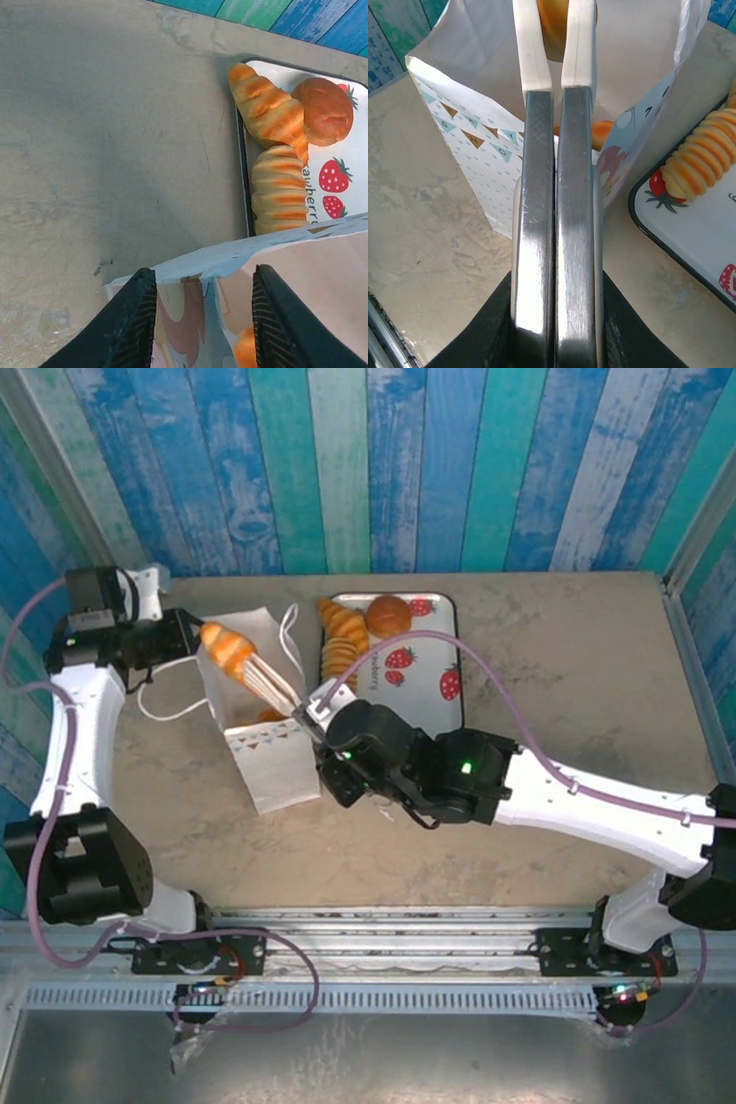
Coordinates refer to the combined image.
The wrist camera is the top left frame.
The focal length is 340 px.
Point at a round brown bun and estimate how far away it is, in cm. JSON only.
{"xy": [324, 109], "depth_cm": 43.6}
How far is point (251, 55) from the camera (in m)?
0.485
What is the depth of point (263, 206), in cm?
36.7
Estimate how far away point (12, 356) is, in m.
0.270
